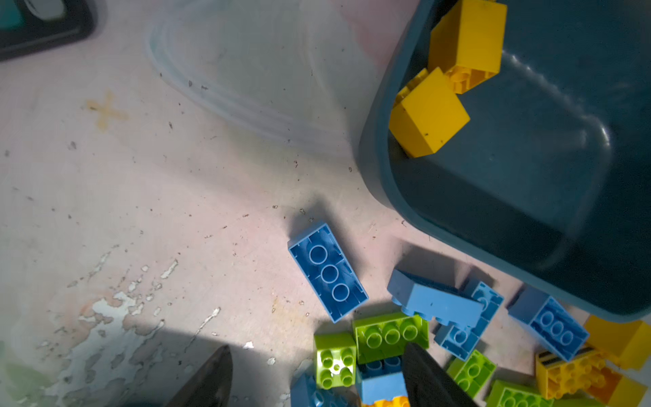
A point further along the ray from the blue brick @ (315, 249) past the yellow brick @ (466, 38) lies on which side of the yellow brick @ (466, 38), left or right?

right

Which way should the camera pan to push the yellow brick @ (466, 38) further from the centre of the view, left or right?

left

